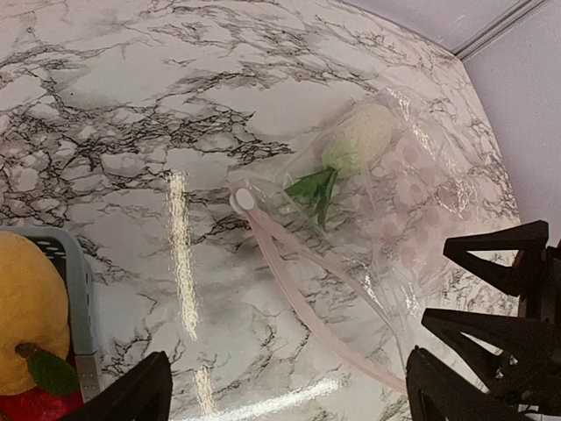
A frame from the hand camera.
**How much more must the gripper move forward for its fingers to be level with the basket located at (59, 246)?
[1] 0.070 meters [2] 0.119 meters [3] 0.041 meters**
[3]

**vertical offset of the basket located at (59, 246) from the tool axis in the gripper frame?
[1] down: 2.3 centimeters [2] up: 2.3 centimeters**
[2]

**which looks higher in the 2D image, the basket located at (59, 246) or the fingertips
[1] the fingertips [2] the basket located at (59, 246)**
[2]

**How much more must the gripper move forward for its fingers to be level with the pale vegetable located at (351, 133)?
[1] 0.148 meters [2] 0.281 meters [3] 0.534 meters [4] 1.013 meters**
[2]

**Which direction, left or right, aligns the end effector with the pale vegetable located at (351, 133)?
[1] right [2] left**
[1]

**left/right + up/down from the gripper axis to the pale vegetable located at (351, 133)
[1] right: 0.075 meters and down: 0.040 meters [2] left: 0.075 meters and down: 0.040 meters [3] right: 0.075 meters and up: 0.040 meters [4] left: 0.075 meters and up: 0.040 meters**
[3]

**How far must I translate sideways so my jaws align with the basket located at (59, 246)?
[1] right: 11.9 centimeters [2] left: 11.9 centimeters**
[2]

